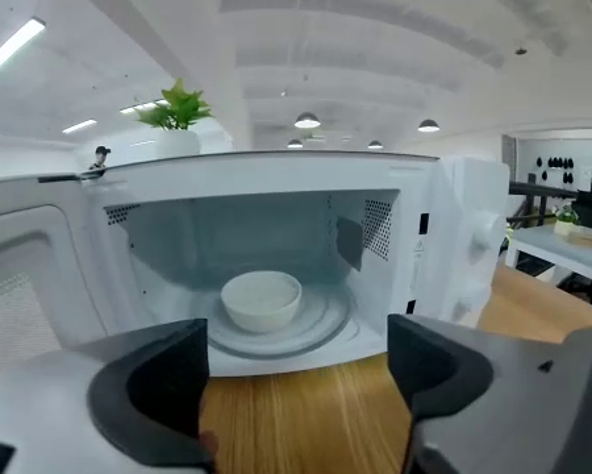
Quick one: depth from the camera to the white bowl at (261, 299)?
24.0 cm
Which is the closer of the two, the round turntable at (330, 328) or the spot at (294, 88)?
the round turntable at (330, 328)
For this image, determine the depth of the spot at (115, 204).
14.0 cm
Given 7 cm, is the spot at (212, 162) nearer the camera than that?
nope
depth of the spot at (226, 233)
42.5 cm
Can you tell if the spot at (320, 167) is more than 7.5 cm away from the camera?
yep
